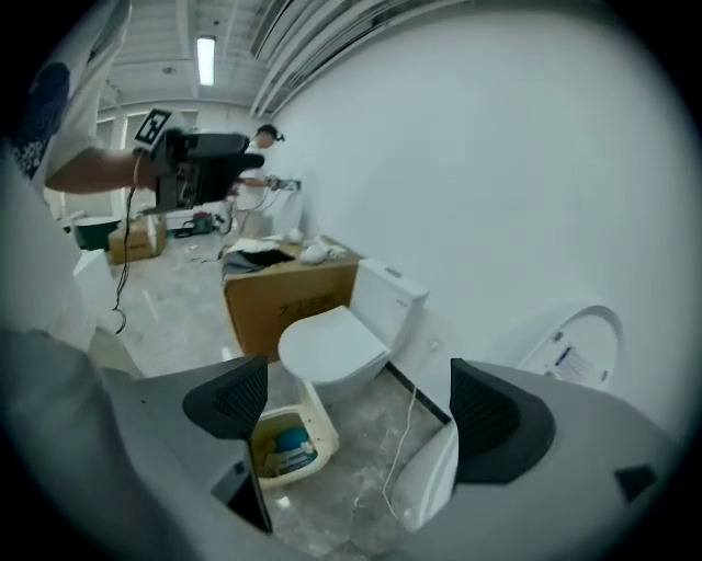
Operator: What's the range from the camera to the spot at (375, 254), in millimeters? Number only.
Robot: 1014
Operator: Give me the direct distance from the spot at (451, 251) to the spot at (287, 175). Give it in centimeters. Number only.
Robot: 232.3
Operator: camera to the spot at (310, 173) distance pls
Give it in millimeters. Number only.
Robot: 1513
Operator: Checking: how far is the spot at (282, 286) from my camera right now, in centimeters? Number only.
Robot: 74.9
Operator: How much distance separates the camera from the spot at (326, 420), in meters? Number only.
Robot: 0.267
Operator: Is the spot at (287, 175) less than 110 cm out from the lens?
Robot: nope
